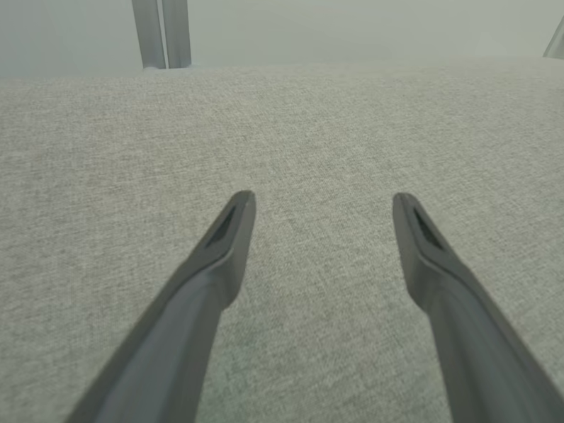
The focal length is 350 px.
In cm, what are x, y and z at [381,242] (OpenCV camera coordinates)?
(4.3, 1.3, 14.7)

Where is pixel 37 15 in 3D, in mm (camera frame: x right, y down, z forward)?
(-332, -267, 467)

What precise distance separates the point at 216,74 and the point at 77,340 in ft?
0.746

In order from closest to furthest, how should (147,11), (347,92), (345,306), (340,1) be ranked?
1. (345,306)
2. (347,92)
3. (147,11)
4. (340,1)

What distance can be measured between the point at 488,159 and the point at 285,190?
0.438 ft

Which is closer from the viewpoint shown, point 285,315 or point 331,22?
point 285,315

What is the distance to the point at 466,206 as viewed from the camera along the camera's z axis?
16.9cm

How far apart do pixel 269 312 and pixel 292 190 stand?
0.210 feet

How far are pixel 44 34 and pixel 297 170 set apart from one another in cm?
51.1

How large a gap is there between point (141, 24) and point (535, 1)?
0.898m

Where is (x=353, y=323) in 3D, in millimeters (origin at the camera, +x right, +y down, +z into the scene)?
(25, 39, 121)

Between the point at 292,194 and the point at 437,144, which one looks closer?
the point at 292,194

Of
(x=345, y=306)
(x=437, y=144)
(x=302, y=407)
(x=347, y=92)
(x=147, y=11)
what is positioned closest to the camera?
(x=302, y=407)

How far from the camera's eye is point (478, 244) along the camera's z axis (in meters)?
0.152

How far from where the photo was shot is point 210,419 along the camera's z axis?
0.100 metres

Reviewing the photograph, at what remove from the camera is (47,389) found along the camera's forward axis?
0.334 feet

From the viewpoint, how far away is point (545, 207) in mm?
175

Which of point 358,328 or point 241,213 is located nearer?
point 241,213

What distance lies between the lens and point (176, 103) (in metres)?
0.224

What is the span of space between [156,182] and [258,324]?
8.4 cm

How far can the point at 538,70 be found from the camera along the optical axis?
0.372 meters

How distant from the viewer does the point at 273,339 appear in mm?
116

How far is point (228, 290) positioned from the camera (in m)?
0.087
